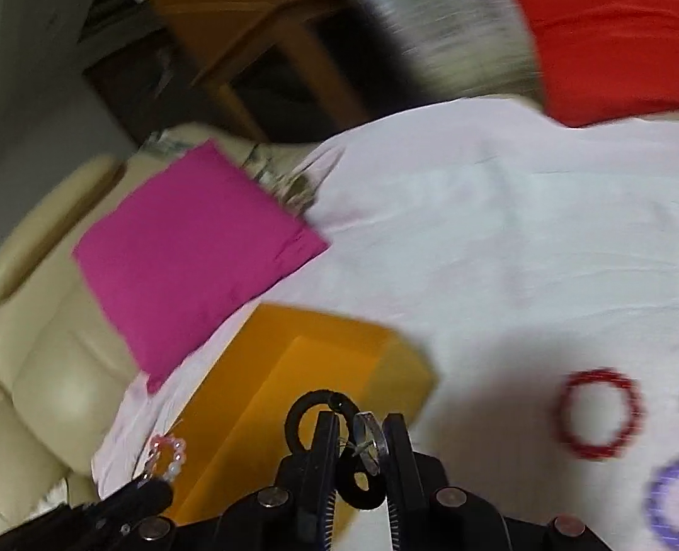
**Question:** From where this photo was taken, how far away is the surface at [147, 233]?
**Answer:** About 24.9in.

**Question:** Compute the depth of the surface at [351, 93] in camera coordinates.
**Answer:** About 36.4in.

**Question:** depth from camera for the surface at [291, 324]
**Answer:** About 15.5in.

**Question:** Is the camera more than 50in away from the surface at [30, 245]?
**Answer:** No.

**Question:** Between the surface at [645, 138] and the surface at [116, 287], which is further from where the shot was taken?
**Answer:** The surface at [116, 287].

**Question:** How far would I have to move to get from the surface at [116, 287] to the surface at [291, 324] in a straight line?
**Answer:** About 16.0in.

